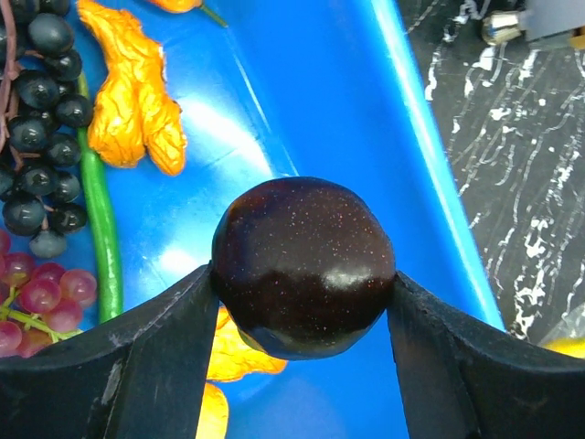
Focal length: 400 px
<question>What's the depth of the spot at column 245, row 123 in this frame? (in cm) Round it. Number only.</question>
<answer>27</answer>
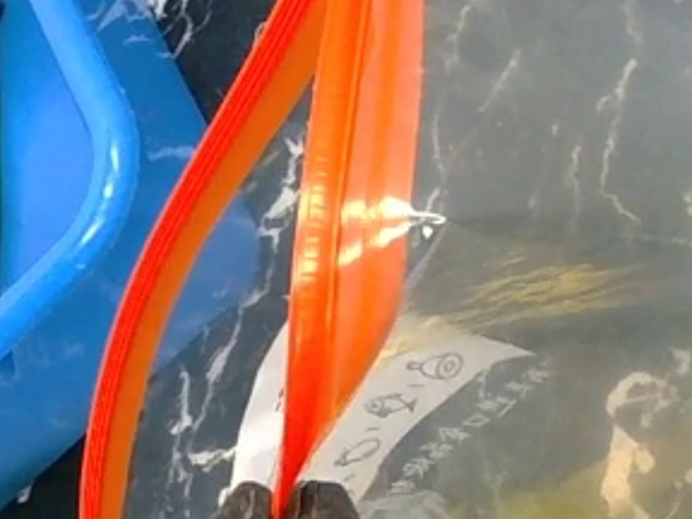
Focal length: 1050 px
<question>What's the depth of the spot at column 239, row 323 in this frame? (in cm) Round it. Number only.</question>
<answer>47</answer>
